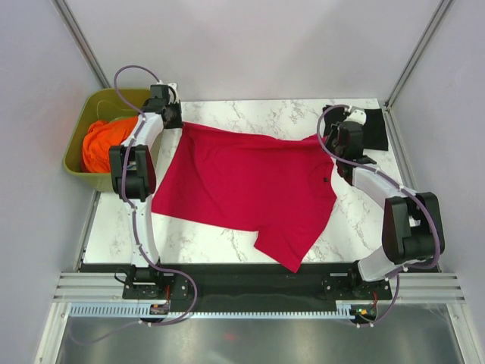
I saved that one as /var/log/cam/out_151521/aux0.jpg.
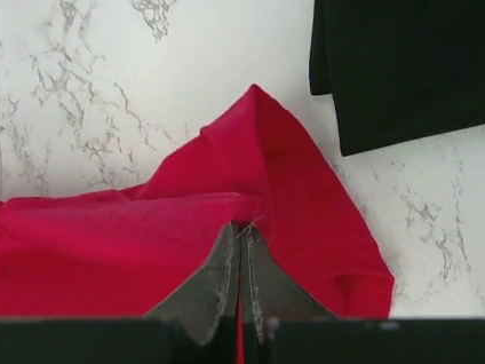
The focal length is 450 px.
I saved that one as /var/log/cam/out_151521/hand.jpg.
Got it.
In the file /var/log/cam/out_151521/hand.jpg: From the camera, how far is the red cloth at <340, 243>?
259mm

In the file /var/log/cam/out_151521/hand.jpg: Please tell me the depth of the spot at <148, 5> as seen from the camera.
357mm

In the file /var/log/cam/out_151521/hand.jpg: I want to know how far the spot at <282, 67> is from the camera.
311mm

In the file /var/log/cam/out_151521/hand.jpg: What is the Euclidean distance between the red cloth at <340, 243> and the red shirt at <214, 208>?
97mm

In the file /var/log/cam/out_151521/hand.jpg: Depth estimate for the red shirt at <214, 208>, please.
196mm

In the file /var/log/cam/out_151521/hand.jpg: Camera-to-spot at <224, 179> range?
205mm

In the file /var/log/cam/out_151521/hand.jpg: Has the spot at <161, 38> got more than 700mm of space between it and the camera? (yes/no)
No

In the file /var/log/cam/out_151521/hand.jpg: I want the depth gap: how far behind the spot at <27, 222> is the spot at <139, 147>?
89mm

